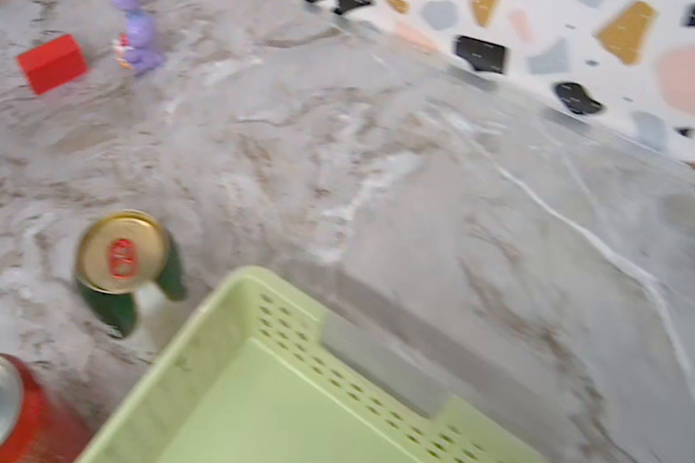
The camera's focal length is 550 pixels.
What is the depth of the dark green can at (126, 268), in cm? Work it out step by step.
Actual span ≈ 6.0 cm
Opposite edges: (83, 297), (172, 238)
Span in pixels = √((172 - 83)² + (297 - 238)²) = 107 px
Depth = focal length × actual span / span in pixels = 550 × 6.0 / 107 = 30.8 cm
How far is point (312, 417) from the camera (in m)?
0.381
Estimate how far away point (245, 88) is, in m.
0.553
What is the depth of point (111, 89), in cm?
55.7
